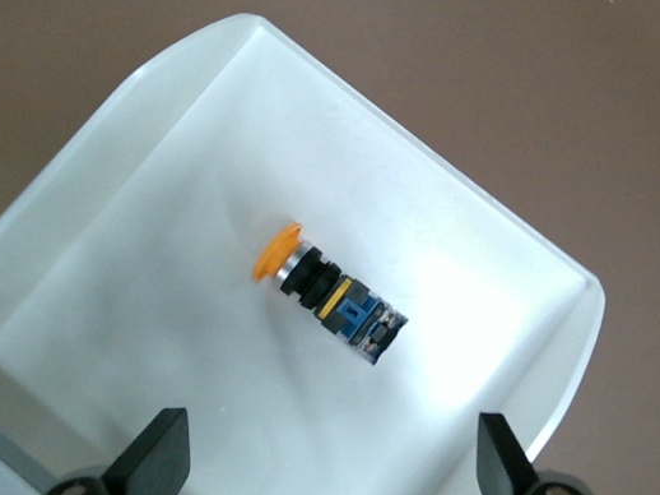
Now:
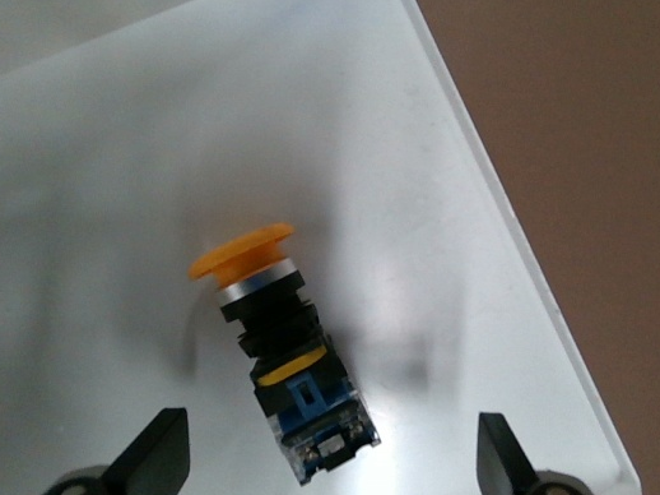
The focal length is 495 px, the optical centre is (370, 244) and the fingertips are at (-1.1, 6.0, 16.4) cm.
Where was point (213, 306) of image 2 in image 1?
[276, 290]
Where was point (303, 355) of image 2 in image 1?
[338, 288]
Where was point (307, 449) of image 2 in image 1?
[367, 343]
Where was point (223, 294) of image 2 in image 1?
[277, 279]
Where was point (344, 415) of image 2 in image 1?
[379, 313]
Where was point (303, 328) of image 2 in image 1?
[332, 276]
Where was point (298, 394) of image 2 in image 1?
[346, 313]
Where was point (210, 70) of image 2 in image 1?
[208, 156]
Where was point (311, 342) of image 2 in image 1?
[339, 280]
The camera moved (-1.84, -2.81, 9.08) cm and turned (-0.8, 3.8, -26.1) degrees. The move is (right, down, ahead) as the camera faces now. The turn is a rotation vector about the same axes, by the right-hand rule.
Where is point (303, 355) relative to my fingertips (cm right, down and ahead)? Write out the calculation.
Same point in image 1: (338, 288)
Lens distortion: small
With the camera's turn undone = (338, 288) rotated by (0.8, -3.8, 26.1) degrees = (291, 256)
Shift in y = 256 - 355 = -99 px
Pixels from centre = 256 - 244 = 12 px
Depth = (focal length × move down - pixels from centre × move ahead) / shift = (495 × (-2.81) - 12 × 9.08) / (-99) = (-1390.95 - 108.96) / (-99) = -1499.91 / (-99) = 15.2 cm
Right of the camera = (x - centre x) × depth / focal length = (303 - 370) × 15.2 / 495 = -2.1 cm
Down from the camera = (y - centre y) × depth / focal length = (355 - 244) × 15.2 / 495 = 3.4 cm
From the fingertips = (right, down, depth) - fingertips = (-2.1, 3.4, 15.2) - (-1.1, 6.0, 16.4) = (-1.0, -2.6, -1.2) cm
Between the fingers? no
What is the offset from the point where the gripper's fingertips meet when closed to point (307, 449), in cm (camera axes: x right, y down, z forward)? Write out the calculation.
Same point in image 1: (367, 343)
Lens distortion: small
With the camera's turn undone = (367, 343) rotated by (0.8, -3.8, 26.1) degrees = (293, 318)
Shift in y = 318 - 449 = -131 px
Pixels from centre = 318 - 244 = 74 px
Depth = (focal length × move down - pixels from centre × move ahead) / shift = (495 × (-2.81) - 74 × 9.08) / (-131) = (-1390.95 - 671.92) / (-131) = -2062.87 / (-131) = 15.7 cm
Right of the camera = (x - centre x) × depth / focal length = (307 - 370) × 15.7 / 495 = -2.0 cm
Down from the camera = (y - centre y) × depth / focal length = (449 - 244) × 15.7 / 495 = 6.5 cm
From the fingertips = (right, down, depth) - fingertips = (-2.0, 6.5, 15.7) - (-1.1, 6.0, 16.4) = (-0.9, 0.5, -0.7) cm
Between the fingers? yes
